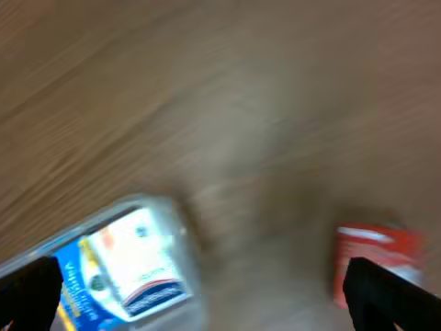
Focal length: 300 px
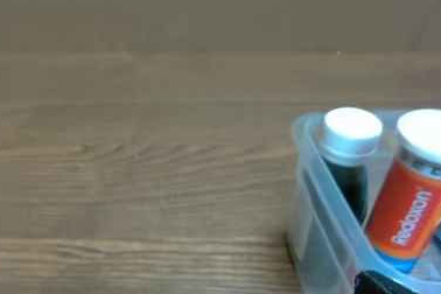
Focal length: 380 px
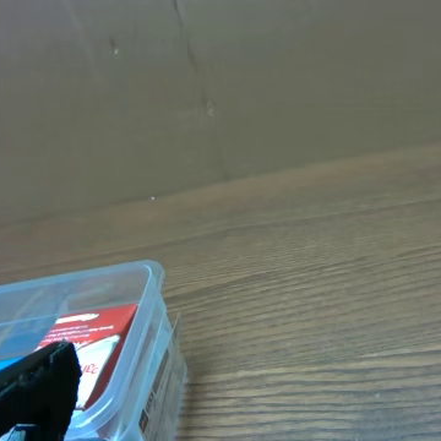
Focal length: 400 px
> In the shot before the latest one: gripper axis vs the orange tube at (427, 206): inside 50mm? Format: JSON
{"value": false}
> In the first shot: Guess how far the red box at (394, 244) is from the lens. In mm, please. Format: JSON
{"value_mm": 290}
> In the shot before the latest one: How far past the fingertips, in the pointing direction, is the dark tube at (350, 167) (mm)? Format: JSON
{"value_mm": 108}
